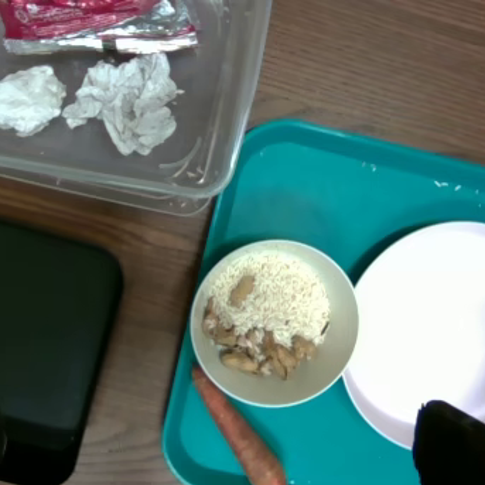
<question>Select the object farther from the gripper's fingertips: the teal tray located at (x=332, y=190) or the bowl located at (x=263, y=390).
(1) the bowl
(2) the teal tray</question>
<answer>2</answer>
<question>Tell me: right or left, which way does the red-and-silver wrapper have to move to be centred across the width of the photo?
(1) right
(2) left</question>
<answer>1</answer>
<question>To be placed on the teal tray located at (x=332, y=190), does the red-and-silver wrapper have to go down or up in the frame?
(1) up
(2) down</question>
<answer>2</answer>
<question>Would the gripper's fingertips stop short of the red-and-silver wrapper on a forward move of 20 centimetres?
(1) Yes
(2) No</question>
<answer>1</answer>
